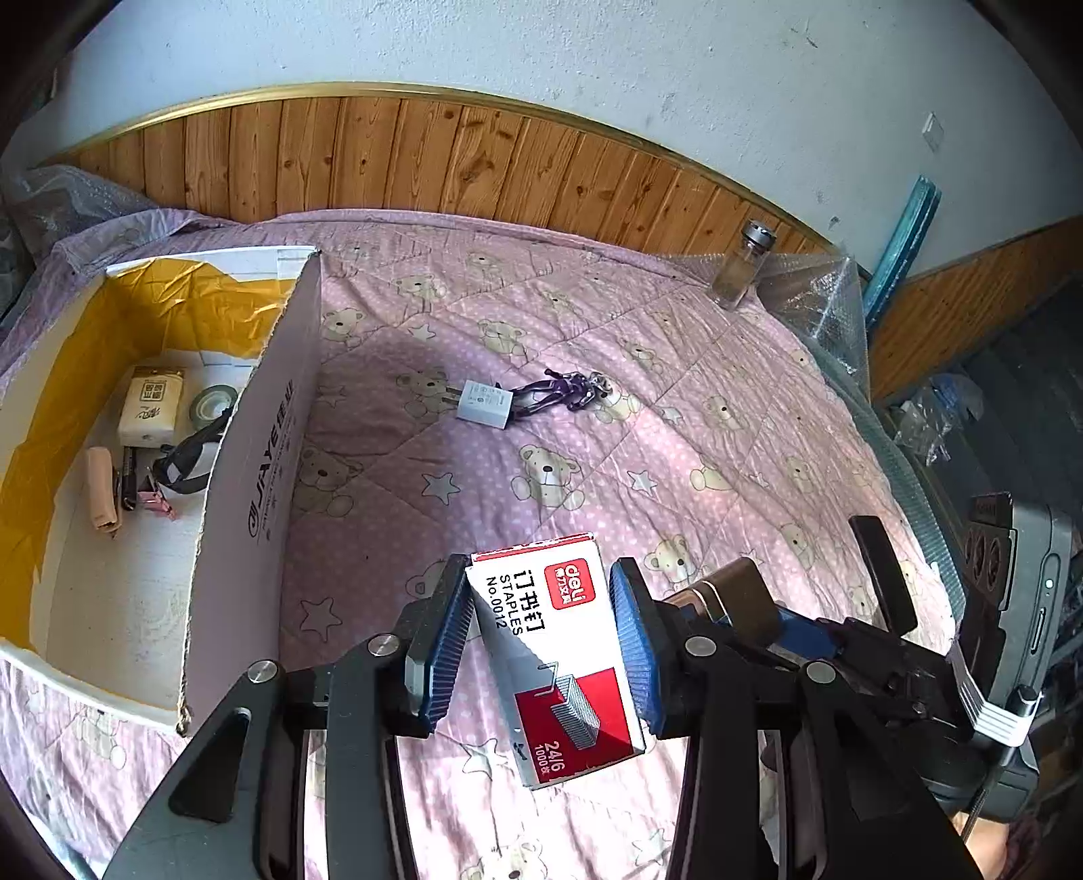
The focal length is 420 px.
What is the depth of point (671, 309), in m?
0.612
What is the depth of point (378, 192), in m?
0.511
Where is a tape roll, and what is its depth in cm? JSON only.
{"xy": [213, 405], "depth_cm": 26.4}
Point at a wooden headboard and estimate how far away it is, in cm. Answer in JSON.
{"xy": [440, 156], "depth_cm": 49.0}
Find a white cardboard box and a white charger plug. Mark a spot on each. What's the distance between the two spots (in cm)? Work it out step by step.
White cardboard box: at (257, 474), depth: about 17.3 cm
White charger plug: at (482, 404), depth: about 33.5 cm
Difference across the image: about 10.8 cm
Depth difference = 33.5 - 17.3 = 16.2 cm
Total distance = sqrt(difference across the image^2 + depth difference^2) = sqrt(10.8^2 + 16.2^2) = 19.5 cm
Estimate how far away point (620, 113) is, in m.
0.475
